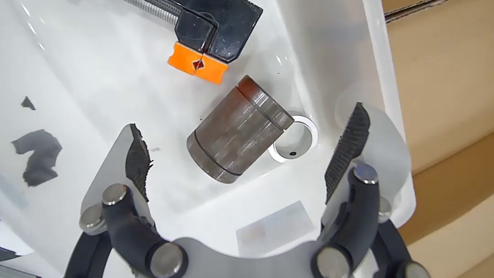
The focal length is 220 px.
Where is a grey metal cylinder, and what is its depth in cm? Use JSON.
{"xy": [237, 135], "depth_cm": 15.3}
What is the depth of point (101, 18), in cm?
15.5
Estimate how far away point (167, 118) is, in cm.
18.8
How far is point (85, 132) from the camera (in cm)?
17.9
